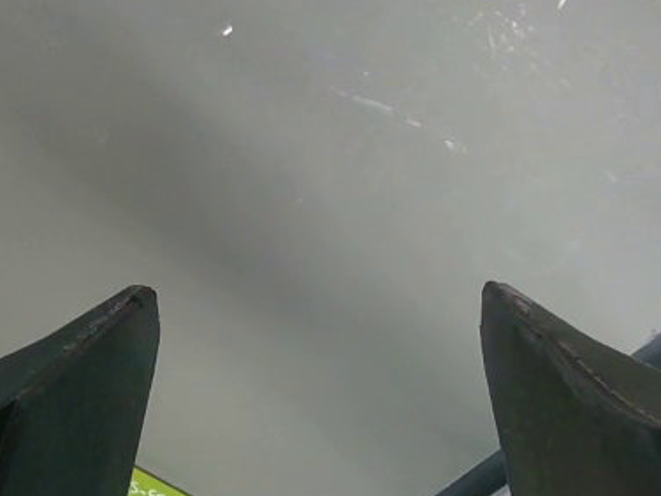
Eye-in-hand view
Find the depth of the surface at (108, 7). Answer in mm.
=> about 242 millimeters
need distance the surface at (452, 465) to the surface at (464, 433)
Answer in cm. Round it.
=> about 2 centimeters
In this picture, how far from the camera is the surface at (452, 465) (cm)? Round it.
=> about 35 centimeters
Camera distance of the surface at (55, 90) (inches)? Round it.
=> about 10 inches
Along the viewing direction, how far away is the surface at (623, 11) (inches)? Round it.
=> about 9 inches
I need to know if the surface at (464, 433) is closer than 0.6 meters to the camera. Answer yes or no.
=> yes
